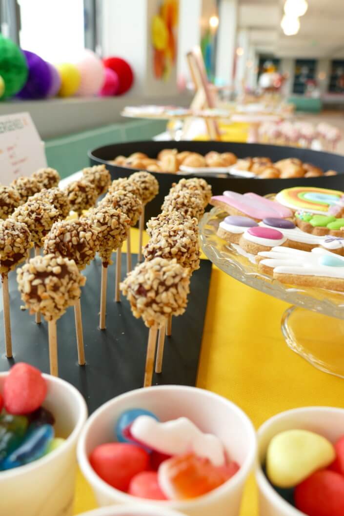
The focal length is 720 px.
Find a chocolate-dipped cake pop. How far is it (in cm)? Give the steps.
Position in the image: (156, 299)
Edge pixels: (146, 386), (161, 258)
Span in pixels = √((161 - 146)² + (386 - 258)²) = 129 px
True span ≈ 7.2 cm
Distance from the camera = focal length · true span / span in pixels = 720 · 7.2 / 129 = 40.2 cm
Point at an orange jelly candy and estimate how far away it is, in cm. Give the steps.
Position in the image: (192, 476)
Edge pixels: (159, 479), (237, 470)
Span in pixels = √((237 - 159)² + (479 - 470)²) = 79 px
True span ≈ 3.4 cm
Distance from the camera = focal length · true span / span in pixels = 720 · 3.4 / 79 = 31.0 cm
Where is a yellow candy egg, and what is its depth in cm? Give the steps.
Position in the image: (297, 456)
Edge pixels: (266, 470), (329, 442)
Span in pixels = √((329 - 266)² + (470 - 442)²) = 69 px
True span ≈ 3.1 cm
Distance from the camera = focal length · true span / span in pixels = 720 · 3.1 / 69 = 32.3 cm
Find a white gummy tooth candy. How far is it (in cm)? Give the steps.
Position in the image: (177, 438)
Edge pixels: (132, 426), (224, 451)
Span in pixels = √((224 - 132)² + (451 - 426)²) = 95 px
True span ≈ 4.4 cm
Distance from the camera = focal length · true span / span in pixels = 720 · 4.4 / 95 = 33.3 cm
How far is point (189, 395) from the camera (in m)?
0.353
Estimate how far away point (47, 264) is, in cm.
40.2
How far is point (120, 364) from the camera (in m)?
0.501
